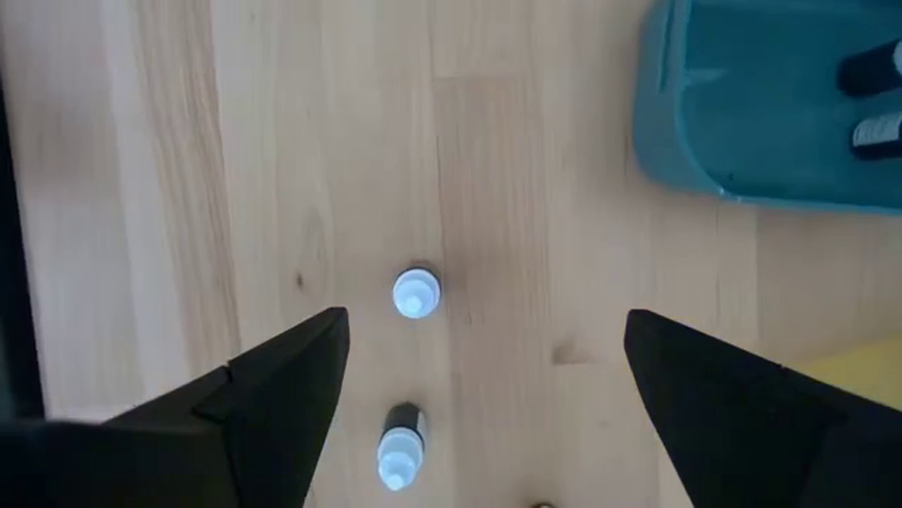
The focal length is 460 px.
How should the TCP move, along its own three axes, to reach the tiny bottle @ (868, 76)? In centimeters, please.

15.8 cm right; 5.7 cm up; 10.1 cm forward.

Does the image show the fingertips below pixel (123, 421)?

No.

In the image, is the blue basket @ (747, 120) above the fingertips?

Yes.

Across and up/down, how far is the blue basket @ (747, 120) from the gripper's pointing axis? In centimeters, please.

11.9 cm right; 3.9 cm up.

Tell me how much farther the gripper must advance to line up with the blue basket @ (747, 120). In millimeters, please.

About 110 mm.

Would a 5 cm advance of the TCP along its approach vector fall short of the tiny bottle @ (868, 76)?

Yes.

